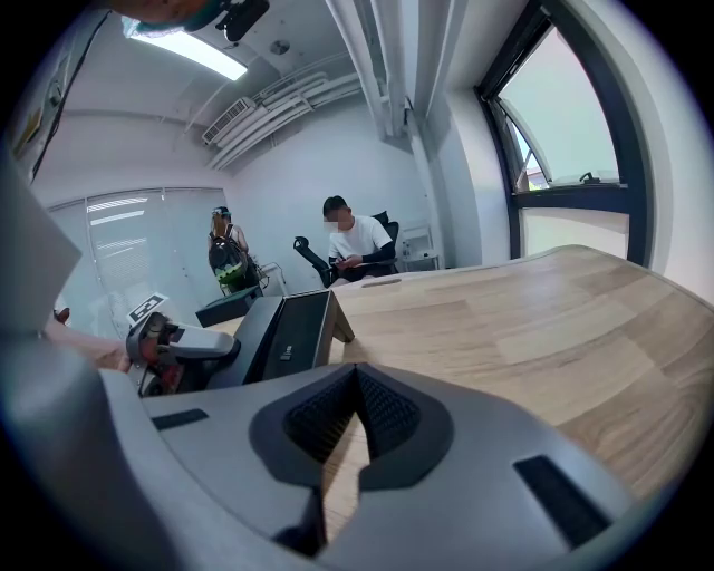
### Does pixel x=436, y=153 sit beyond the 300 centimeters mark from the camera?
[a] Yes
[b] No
[b] No

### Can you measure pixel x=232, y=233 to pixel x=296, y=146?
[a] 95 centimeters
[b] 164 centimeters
[b] 164 centimeters

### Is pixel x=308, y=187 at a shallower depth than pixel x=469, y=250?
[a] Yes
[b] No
[b] No

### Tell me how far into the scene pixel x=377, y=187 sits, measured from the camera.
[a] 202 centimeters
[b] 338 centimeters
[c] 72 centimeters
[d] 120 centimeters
[a] 202 centimeters

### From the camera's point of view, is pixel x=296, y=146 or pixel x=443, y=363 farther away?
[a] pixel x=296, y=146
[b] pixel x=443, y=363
[a] pixel x=296, y=146

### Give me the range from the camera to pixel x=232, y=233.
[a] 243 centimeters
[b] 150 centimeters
[b] 150 centimeters

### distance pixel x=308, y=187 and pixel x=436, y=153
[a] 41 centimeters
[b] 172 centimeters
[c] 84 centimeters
[b] 172 centimeters

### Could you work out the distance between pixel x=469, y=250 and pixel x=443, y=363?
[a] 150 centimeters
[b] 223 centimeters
[a] 150 centimeters

